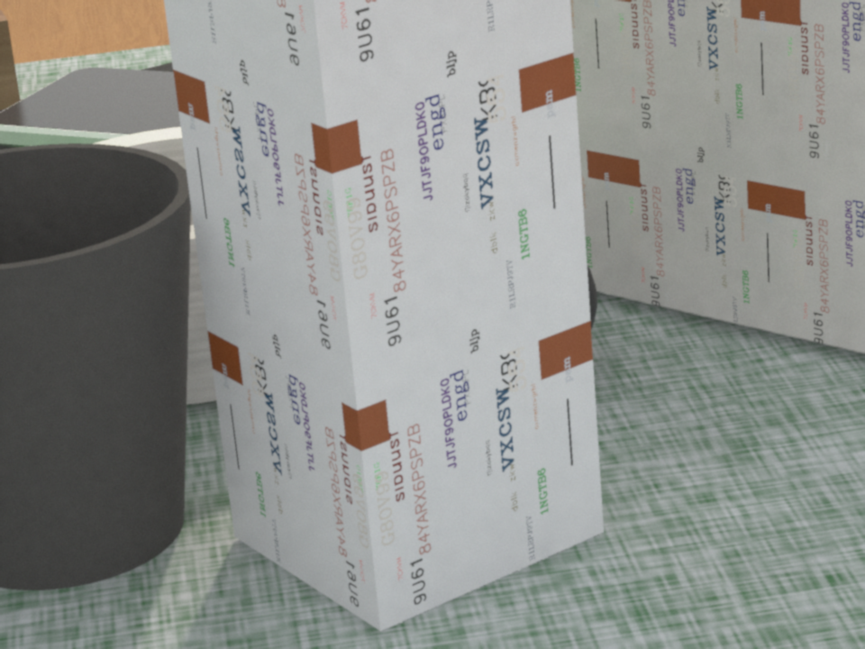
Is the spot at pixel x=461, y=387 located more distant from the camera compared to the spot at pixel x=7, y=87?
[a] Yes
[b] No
[b] No
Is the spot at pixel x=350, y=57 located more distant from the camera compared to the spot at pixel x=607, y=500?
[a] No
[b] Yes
[a] No
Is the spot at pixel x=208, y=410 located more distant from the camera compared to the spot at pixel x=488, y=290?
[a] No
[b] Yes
[b] Yes
